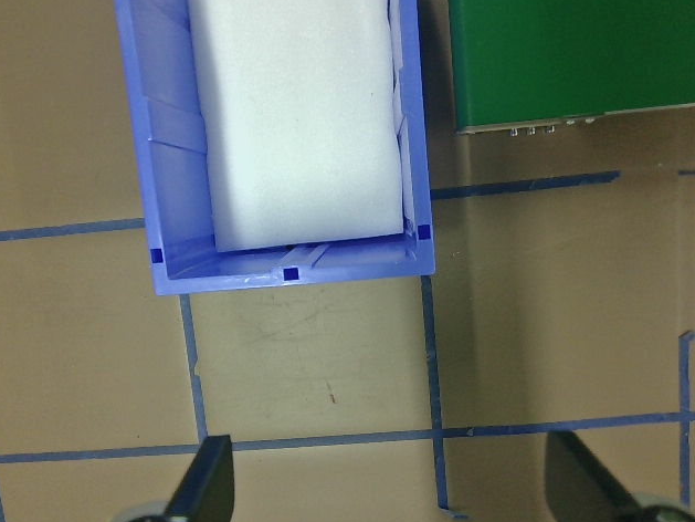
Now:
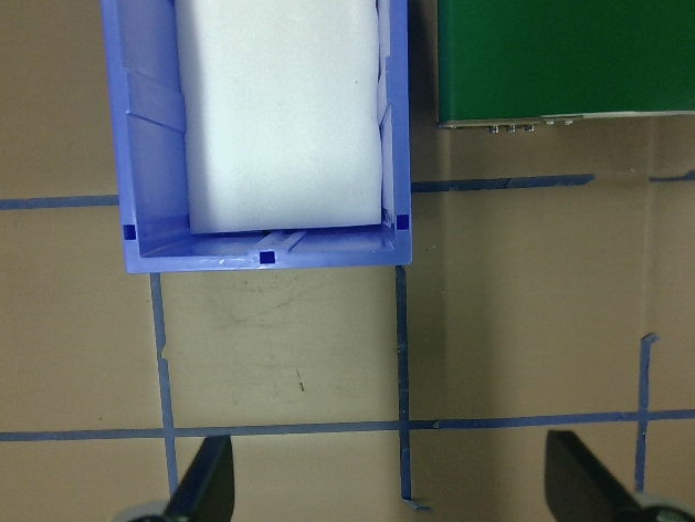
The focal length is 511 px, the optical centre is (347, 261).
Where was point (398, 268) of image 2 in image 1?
[423, 277]
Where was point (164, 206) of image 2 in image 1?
[189, 227]
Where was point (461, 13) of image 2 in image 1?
[473, 19]
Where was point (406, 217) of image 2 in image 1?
[427, 227]
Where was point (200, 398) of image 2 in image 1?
[233, 413]
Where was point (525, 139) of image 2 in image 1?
[545, 140]
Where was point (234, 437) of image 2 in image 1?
[268, 450]
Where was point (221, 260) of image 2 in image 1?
[246, 279]
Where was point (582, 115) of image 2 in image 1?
[603, 113]
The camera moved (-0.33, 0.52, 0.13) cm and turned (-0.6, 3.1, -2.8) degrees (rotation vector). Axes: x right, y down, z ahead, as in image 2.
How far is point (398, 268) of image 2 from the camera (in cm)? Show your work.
In image 1: (423, 277)
Lens distortion: small
Corrected for the turn = (423, 277) rotated by (0.6, -3.1, 2.8) degrees = (394, 275)
Shift in y = 275 - 268 = 7 px, too small to triangulate
Depth by eye ≈ 49.9 cm
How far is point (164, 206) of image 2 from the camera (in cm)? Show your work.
In image 1: (189, 227)
Lens distortion: small
Corrected for the turn = (189, 227) rotated by (0.6, -3.1, 2.8) degrees = (160, 212)
Shift in y = 212 - 206 = 6 px, too small to triangulate
Depth by eye ≈ 41.2 cm
